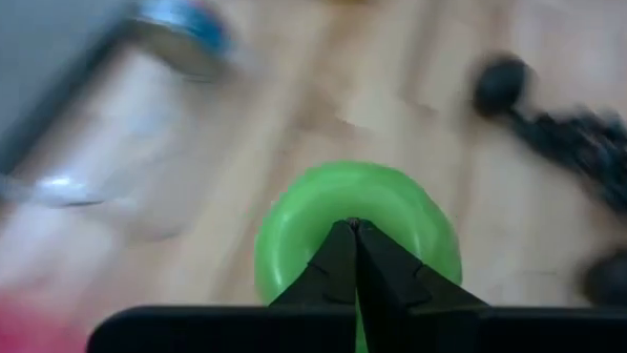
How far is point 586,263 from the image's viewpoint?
26.4cm

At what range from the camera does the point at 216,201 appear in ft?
1.007

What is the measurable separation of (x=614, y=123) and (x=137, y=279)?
419 millimetres

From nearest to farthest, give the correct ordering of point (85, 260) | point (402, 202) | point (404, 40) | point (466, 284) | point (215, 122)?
point (402, 202)
point (466, 284)
point (85, 260)
point (215, 122)
point (404, 40)

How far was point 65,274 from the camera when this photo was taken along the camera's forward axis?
284 millimetres

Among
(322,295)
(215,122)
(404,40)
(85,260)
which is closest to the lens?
(322,295)

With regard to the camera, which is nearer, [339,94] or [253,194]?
[253,194]

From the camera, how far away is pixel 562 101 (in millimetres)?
336

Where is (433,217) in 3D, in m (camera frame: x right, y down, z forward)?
(0.042, 0.015, 0.119)

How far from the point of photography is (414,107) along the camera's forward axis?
13.44 inches

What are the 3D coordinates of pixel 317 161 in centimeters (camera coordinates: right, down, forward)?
(0.4, -1.4, 31.9)

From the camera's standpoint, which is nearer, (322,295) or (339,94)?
(322,295)

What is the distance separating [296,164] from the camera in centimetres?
31.9

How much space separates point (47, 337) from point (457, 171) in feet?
1.180

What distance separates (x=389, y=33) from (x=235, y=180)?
24.5cm

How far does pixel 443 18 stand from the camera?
0.398 meters

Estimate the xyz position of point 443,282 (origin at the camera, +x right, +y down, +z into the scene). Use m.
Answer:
(0.026, 0.021, 0.066)

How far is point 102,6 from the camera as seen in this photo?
41.3cm

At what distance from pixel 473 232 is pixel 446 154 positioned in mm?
76

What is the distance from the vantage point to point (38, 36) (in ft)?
1.293

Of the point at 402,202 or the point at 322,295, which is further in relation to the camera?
the point at 402,202

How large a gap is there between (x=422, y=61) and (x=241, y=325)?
0.384 metres

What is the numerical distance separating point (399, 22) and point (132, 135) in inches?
12.62
